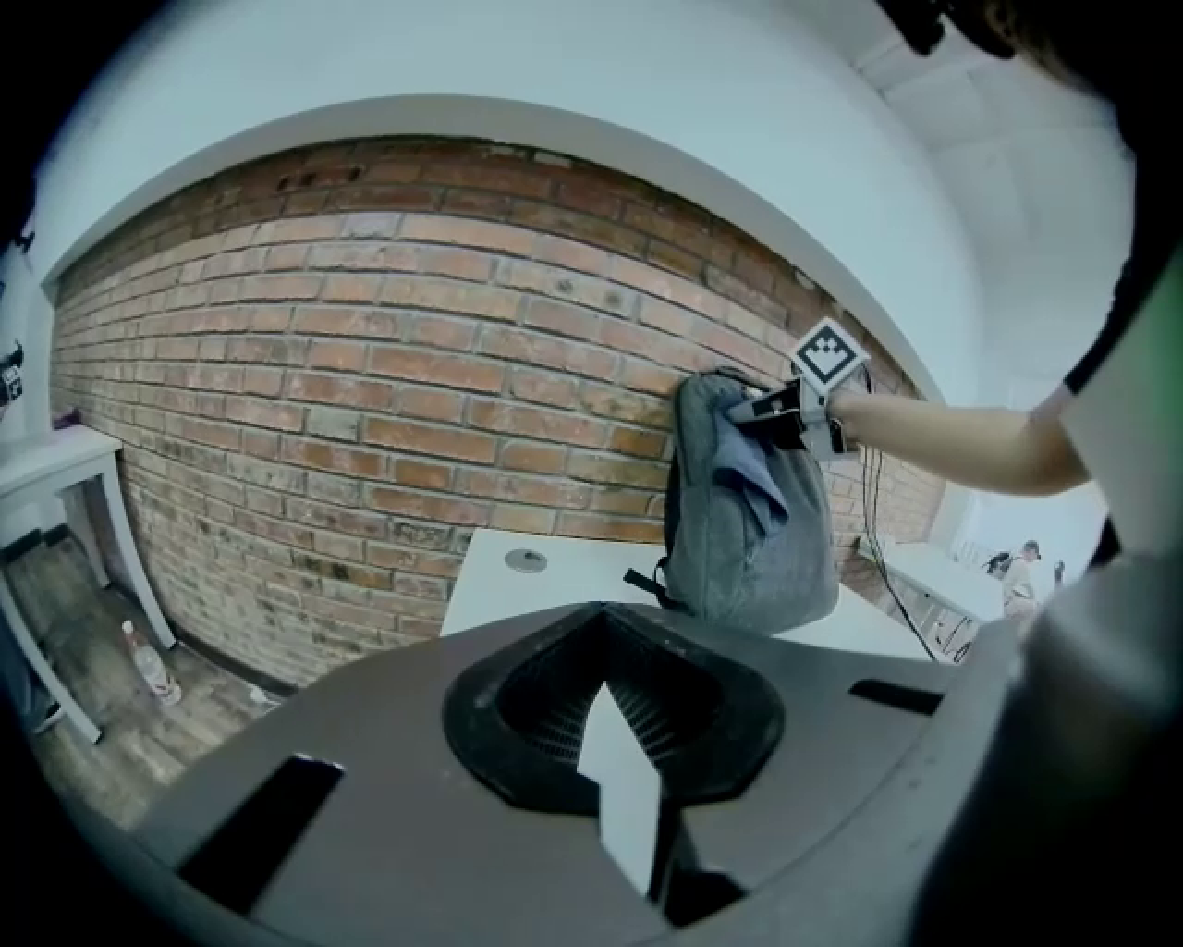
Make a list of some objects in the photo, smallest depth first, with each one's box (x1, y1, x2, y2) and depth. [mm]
gray backpack: [625, 368, 837, 634]; 301 mm
white table: [442, 529, 928, 660]; 330 mm

